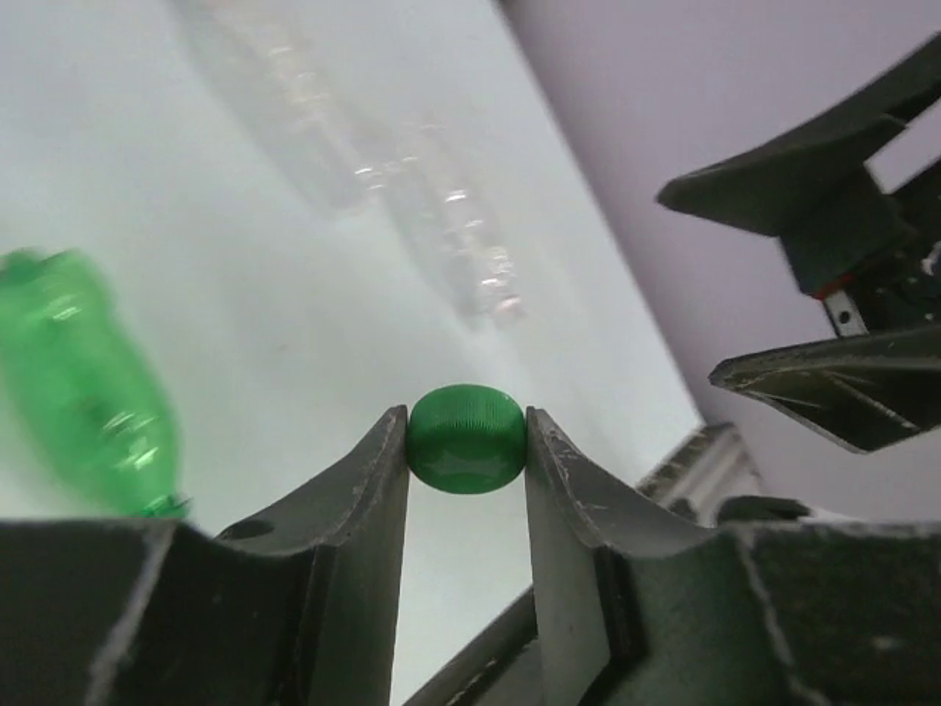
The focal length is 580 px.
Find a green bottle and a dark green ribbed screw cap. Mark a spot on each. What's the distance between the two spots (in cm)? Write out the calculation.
Green bottle: pixel (90, 400), depth: about 27.0 cm
Dark green ribbed screw cap: pixel (465, 444), depth: about 13.3 cm
Gap across the image: about 18.0 cm
Depth gap = 27.0 - 13.3 = 13.7 cm
Straight-line distance = sqrt(gap across the image^2 + depth gap^2) = sqrt(18.0^2 + 13.7^2) = 22.6 cm
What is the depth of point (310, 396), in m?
0.399
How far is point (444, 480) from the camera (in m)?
0.140
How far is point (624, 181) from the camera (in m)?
0.828
